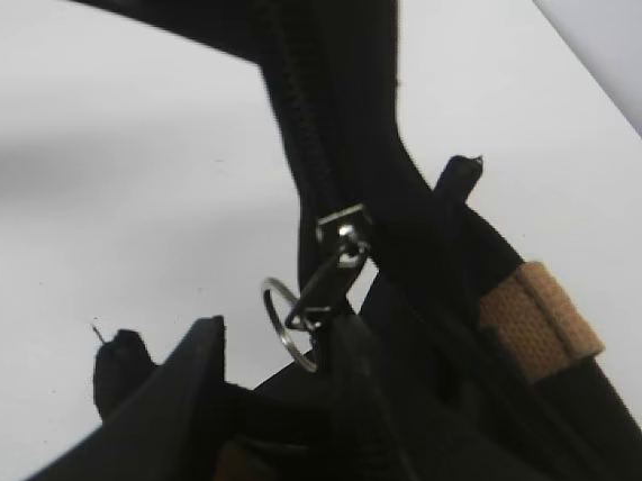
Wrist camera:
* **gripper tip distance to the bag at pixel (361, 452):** 3.3 centimetres
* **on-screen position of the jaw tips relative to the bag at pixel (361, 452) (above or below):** above
